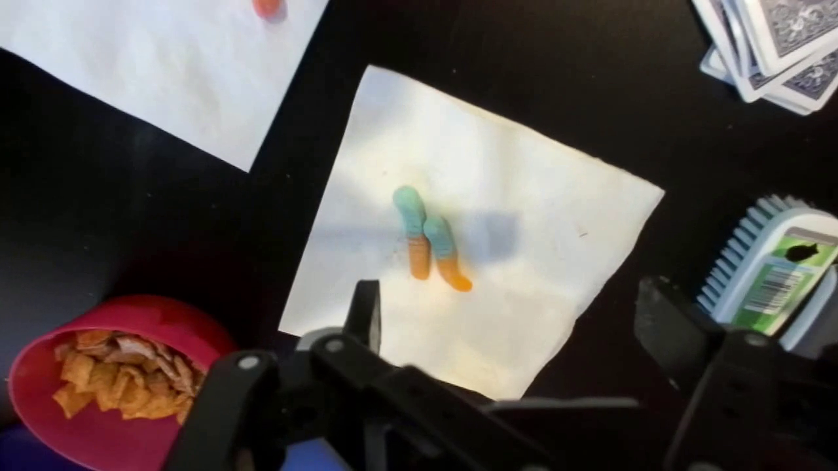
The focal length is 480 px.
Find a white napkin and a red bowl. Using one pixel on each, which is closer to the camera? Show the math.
White napkin: at (545, 210), depth ≈ 25.6 cm
Red bowl: at (109, 443), depth ≈ 29.9 cm
Compare the depths: 25.6 < 29.9
Answer: white napkin
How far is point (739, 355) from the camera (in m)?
0.11
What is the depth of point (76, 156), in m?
0.24
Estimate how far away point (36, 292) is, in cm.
28.2
